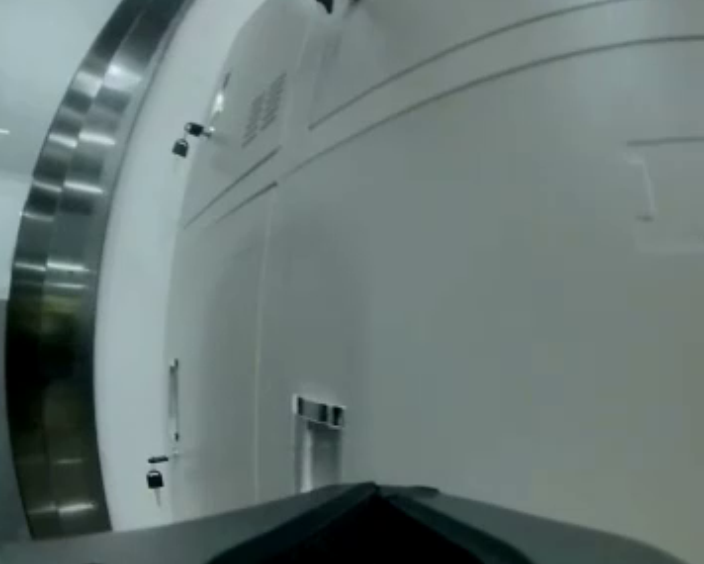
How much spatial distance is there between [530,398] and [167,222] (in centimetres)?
53.8

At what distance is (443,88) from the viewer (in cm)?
13.9

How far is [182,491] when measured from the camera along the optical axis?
1.005 feet

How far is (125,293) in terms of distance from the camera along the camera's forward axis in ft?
1.320

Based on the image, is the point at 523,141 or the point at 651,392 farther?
the point at 523,141

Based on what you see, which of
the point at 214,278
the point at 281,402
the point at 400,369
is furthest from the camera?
the point at 214,278

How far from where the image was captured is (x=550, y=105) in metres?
0.100

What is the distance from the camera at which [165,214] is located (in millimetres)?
457

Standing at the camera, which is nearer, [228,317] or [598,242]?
[598,242]

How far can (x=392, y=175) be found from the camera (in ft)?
0.493

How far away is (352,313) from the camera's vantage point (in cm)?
15.0

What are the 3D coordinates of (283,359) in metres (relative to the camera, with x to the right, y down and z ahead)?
(-0.044, 0.048, 0.184)

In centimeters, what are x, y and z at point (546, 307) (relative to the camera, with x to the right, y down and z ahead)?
(6.6, 0.7, 9.0)

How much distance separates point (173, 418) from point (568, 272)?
439mm

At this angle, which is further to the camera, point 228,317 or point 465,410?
point 228,317

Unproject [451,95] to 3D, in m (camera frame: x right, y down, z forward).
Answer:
(0.046, -0.092, 0.134)

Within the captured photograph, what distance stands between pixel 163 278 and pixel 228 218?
24.0 cm

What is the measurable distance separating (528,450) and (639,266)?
2.83 inches

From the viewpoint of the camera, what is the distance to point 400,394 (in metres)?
0.122

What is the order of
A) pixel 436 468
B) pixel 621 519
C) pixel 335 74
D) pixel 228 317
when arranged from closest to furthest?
pixel 621 519 < pixel 436 468 < pixel 335 74 < pixel 228 317

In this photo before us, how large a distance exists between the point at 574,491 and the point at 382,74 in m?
0.230

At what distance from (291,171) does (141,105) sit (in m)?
0.428

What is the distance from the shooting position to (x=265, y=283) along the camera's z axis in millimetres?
214
